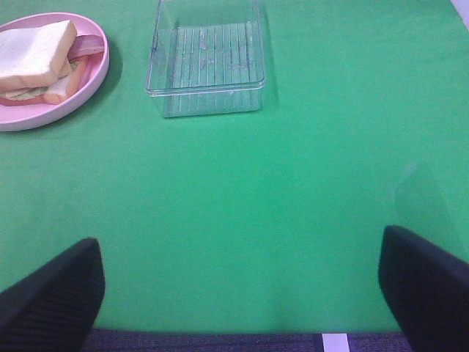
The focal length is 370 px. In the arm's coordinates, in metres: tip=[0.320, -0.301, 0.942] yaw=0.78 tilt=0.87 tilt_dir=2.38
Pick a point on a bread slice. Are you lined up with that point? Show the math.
Bread slice: at (33, 53)
Where the gripper would land if lowered straight down: (236, 323)
Offset right in the picture ≈ -0.246 m
Offset up in the picture ≈ 0.305 m
Picture right, in the arm's axes = (cos(yaw), sin(yaw)) = (cos(0.78), sin(0.78)) = (0.711, 0.703)
Picture up, in the arm's axes = (-sin(yaw), cos(yaw)) = (-0.703, 0.711)
Move = offset right × picture right + offset up × picture up = -0.246 × (0.711, 0.703) + 0.305 × (-0.703, 0.711) = (-0.389, 0.044) m
New position = tip + move = (0.320, -0.301) + (-0.389, 0.044) = (-0.069, -0.257) m
Distance to move = √((-0.389)² + 0.044²) = 0.391 m
Lined up (within 0.02 m)? 0.391 ≥ 0.02, so no
